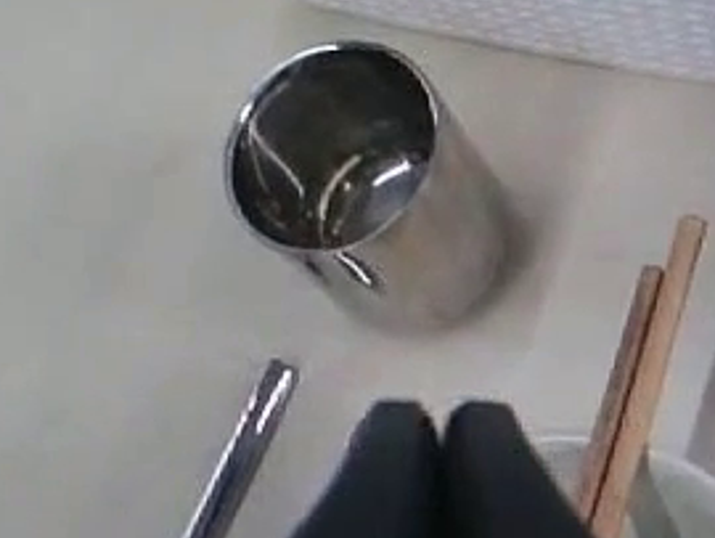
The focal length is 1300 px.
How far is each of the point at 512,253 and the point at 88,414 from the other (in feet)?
0.53

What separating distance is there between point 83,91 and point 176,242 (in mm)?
86

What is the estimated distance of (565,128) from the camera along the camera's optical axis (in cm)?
43.2

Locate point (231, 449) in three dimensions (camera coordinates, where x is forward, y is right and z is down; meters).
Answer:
(0.437, -0.041, 0.059)

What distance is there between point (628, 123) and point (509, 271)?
0.207ft

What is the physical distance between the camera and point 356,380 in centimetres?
43.1

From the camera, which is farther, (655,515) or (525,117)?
(525,117)

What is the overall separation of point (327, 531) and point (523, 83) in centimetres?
36.5

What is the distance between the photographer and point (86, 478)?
45.9 cm

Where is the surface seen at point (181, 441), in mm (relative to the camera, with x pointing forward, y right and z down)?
(449, -59, 58)

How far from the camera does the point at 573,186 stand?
425mm

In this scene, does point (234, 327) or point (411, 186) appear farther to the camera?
point (234, 327)

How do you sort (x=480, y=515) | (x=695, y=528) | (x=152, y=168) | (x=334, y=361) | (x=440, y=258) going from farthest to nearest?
(x=152, y=168) → (x=334, y=361) → (x=440, y=258) → (x=695, y=528) → (x=480, y=515)

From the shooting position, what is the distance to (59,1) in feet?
1.77

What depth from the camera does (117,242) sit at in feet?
1.60

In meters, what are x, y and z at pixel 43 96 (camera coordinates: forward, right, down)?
(0.527, -0.126, -0.069)

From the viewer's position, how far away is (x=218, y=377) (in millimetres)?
451

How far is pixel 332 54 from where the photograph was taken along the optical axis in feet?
1.22

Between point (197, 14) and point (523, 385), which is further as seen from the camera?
point (197, 14)

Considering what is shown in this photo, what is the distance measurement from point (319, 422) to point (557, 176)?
11.2 cm

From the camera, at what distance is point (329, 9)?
482 mm

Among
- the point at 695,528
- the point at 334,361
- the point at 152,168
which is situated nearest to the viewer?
the point at 695,528

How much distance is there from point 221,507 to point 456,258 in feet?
0.38
